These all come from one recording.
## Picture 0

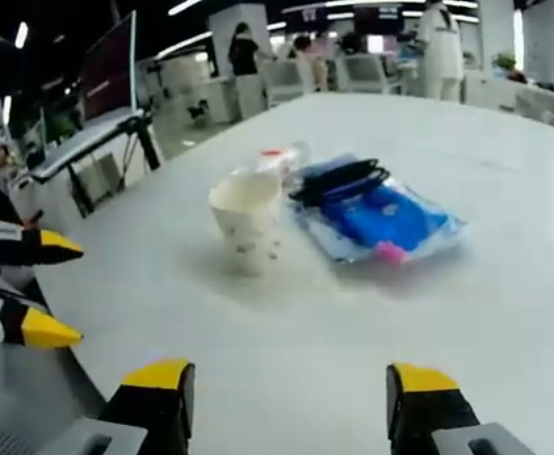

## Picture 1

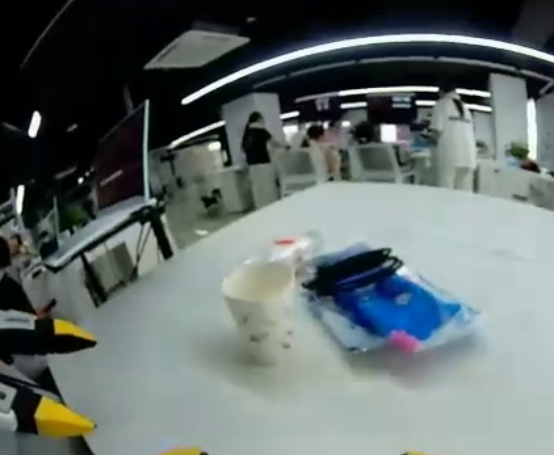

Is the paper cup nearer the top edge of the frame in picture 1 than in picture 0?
no
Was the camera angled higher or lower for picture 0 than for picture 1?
lower
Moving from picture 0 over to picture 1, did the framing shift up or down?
up
